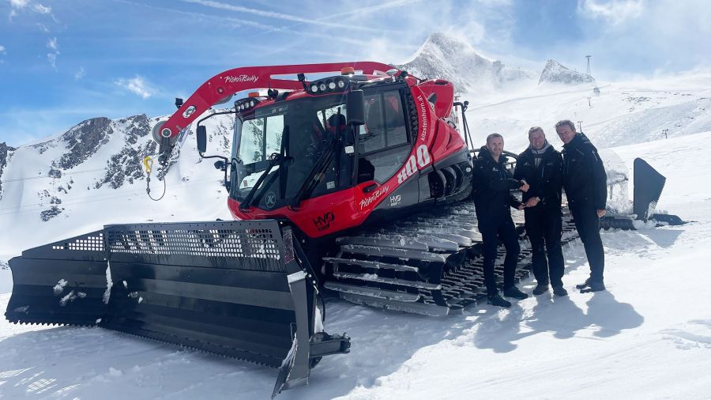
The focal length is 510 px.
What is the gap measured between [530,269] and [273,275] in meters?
3.62

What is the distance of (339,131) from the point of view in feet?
18.1

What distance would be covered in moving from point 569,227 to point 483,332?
4.11m

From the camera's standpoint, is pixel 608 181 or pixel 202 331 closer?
pixel 202 331

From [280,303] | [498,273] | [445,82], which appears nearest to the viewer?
[280,303]

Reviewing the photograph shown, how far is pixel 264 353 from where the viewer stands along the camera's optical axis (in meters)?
3.99

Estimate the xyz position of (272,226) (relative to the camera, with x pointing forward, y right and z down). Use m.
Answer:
(3.91, -0.64, 0.20)

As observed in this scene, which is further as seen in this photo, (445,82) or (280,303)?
(445,82)

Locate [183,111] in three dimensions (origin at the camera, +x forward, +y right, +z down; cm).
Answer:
(684, -230, -119)

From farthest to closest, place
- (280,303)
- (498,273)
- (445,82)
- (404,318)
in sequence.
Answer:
(445,82) → (498,273) → (404,318) → (280,303)

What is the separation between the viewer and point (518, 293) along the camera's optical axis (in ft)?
17.5

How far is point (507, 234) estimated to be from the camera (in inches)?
210

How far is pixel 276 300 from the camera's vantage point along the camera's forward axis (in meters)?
4.05

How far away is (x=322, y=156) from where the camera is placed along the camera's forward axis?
215 inches

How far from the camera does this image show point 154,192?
247ft

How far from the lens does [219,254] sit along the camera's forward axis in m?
4.51

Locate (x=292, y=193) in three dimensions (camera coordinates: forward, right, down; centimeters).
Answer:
(561, -69, -7)

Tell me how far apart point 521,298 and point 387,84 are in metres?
2.87

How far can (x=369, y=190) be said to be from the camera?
5.65 metres

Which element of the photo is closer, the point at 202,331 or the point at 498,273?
the point at 202,331

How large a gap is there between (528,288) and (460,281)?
2.85ft

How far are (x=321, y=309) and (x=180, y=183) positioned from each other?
78.4 metres

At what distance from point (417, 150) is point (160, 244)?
315cm
